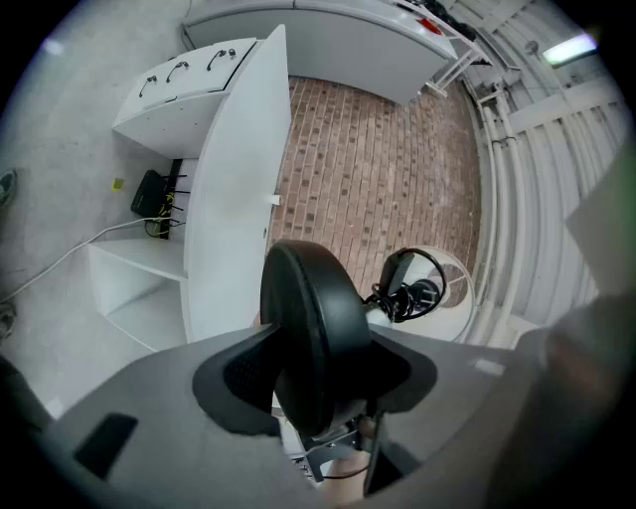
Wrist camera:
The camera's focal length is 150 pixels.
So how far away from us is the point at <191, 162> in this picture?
Around 0.518 meters.
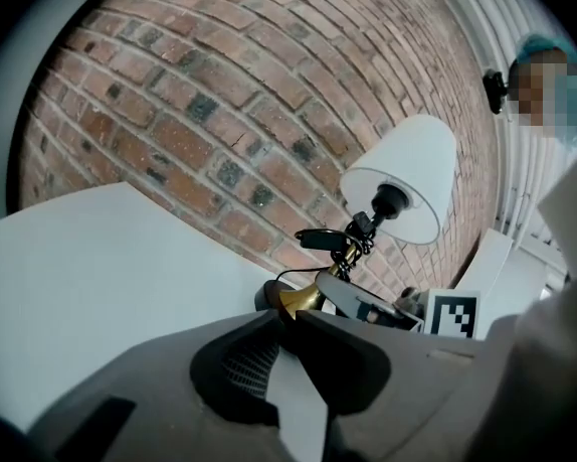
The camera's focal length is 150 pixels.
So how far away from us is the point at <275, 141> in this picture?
Around 0.231 meters.
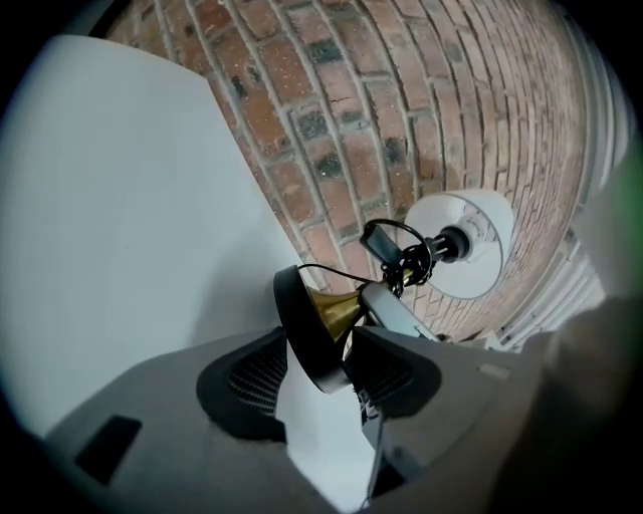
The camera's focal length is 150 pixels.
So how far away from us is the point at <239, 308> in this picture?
Around 0.122 meters.
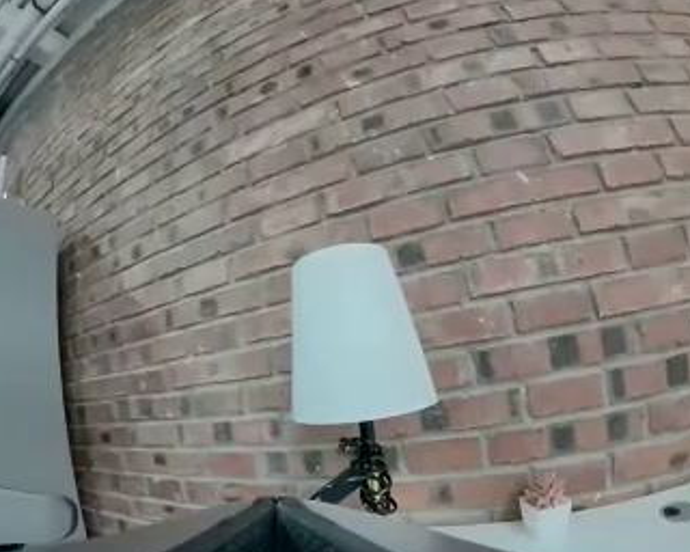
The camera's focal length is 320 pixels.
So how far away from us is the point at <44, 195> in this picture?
Around 0.832 meters.
